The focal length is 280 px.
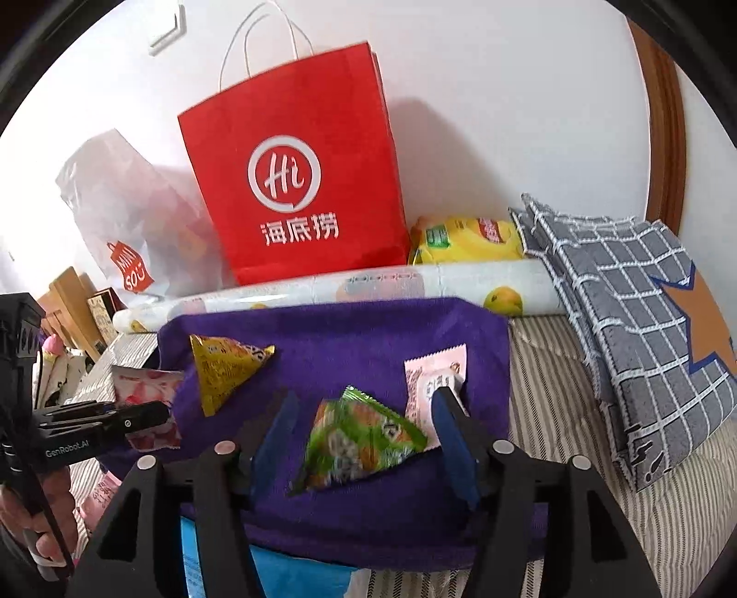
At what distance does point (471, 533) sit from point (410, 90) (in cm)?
43.7

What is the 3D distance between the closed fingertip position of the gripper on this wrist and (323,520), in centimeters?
9.3

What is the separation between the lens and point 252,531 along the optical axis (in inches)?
4.43

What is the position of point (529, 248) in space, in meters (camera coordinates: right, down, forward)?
(0.196, -0.085, 0.287)

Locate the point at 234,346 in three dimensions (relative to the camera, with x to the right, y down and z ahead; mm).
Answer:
(-116, 24, 235)

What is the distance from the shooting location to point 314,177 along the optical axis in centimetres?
25.1

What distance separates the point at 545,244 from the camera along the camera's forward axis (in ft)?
0.818

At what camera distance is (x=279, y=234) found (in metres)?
0.302

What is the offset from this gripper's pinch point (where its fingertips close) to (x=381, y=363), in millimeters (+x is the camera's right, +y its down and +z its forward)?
(13, 0, 108)

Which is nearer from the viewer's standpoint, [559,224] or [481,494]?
[481,494]

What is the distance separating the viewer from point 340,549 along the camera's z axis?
10.2cm

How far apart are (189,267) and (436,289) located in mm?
319

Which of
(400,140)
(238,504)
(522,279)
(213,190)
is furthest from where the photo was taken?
(400,140)

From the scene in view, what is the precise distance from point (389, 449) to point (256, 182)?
0.921 feet

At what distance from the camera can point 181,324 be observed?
0.974ft

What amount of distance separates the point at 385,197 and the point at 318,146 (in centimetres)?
8.2

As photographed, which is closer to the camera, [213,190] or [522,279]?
[522,279]

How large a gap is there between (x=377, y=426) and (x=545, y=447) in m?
0.123

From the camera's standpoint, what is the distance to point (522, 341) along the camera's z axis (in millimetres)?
236

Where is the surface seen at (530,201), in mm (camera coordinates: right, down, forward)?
(173, -124, 239)

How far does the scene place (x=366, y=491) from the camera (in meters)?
0.155

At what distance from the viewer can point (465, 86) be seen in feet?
0.837

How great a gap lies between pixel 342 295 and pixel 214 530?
235 millimetres

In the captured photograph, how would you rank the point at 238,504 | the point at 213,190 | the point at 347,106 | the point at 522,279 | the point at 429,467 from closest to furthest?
the point at 238,504, the point at 429,467, the point at 347,106, the point at 522,279, the point at 213,190

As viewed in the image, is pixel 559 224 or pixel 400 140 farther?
pixel 400 140

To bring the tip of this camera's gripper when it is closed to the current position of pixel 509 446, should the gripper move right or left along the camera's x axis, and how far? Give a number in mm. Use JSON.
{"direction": "right", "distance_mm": 43}

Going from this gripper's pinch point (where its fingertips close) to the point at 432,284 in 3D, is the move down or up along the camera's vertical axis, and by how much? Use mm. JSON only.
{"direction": "up", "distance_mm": 70}
